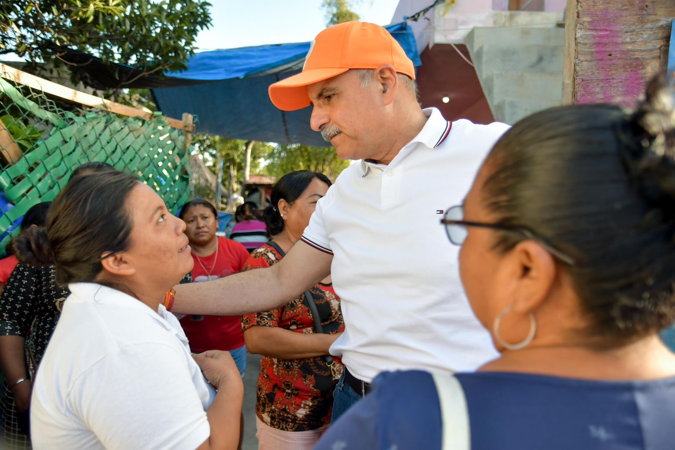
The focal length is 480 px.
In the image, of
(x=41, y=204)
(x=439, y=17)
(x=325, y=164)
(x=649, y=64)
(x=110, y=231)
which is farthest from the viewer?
(x=325, y=164)

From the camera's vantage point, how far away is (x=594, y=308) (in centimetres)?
67

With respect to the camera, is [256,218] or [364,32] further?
[256,218]

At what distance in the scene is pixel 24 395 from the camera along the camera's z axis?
8.25 feet

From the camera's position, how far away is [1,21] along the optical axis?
14.8 ft

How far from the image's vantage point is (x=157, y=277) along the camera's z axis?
60.8 inches

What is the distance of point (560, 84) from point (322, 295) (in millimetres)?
3506

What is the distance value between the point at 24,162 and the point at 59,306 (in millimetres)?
1052

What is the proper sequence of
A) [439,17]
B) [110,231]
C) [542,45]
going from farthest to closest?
[439,17] → [542,45] → [110,231]

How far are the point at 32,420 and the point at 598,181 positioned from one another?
1471mm

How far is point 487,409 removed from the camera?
636 mm

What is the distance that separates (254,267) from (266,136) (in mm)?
6692

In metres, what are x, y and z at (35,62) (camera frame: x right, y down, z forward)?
(-3.20, -1.73, 5.09)

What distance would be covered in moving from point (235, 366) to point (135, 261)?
1.59ft

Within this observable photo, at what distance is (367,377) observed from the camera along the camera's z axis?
1.73m

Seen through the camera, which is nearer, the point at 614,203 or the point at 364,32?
the point at 614,203

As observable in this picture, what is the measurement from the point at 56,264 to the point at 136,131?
3245 mm

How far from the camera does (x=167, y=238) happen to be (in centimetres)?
157

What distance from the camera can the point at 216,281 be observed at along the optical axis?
2039 mm

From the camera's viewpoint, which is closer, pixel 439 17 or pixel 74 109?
pixel 74 109

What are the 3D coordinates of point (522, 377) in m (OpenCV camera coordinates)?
(0.26, 0.21, 0.66)

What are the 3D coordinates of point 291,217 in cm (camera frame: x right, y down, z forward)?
(-28, -5, 288)

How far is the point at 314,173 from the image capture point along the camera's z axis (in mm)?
3041
